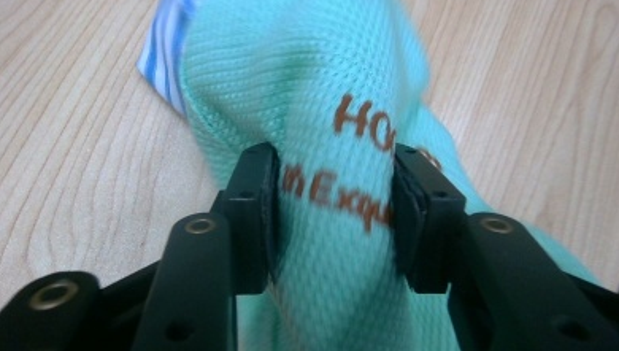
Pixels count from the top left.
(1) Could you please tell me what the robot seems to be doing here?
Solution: Gripping or picking up a cloth
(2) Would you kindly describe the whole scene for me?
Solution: Two black gripper fingers are closed around, or positioned at, a bunched turquoise textured cloth with brown lettering on it. A bit of blue and white striped fabric shows at the upper left. Everything sits over a light surface with a wood-grain look.
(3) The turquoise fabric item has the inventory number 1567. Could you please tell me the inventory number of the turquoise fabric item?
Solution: 1567
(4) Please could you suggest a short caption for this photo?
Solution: Black gripper at a turquoise cloth
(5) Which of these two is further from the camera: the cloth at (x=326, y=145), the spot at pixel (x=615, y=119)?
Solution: the spot at pixel (x=615, y=119)
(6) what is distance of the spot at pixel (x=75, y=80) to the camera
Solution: 13.0 cm
